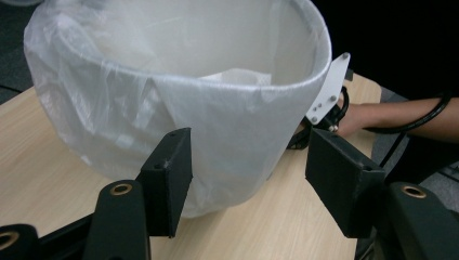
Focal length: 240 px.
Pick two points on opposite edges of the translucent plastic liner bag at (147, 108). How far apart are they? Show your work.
True size ≈ 18.7 cm
Edge pixels: (44, 108), (307, 108)
Size in the image = 307 - 44 = 263 px
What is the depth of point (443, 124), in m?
0.39
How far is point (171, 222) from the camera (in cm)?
7.4
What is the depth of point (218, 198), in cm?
20.7
